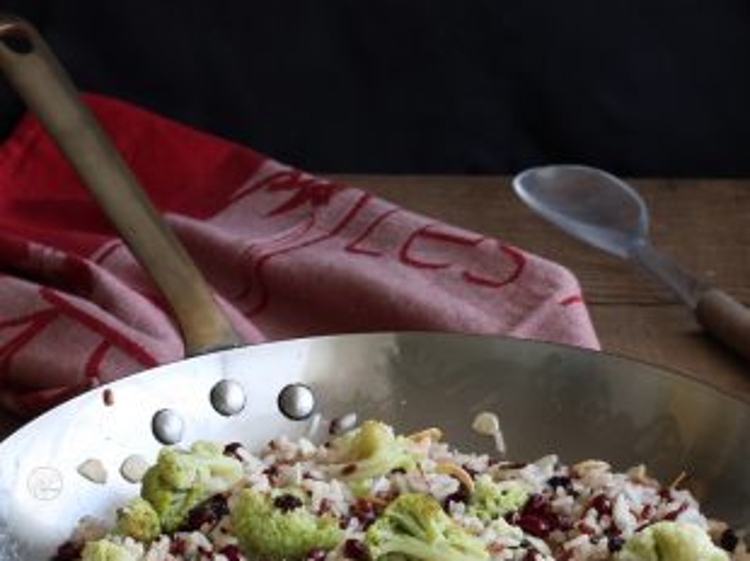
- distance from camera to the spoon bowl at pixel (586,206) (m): 1.30
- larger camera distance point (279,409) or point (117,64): point (117,64)
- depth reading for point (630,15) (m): 1.40
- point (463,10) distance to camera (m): 1.40
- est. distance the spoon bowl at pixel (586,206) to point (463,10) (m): 0.15
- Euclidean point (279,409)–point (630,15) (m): 0.41
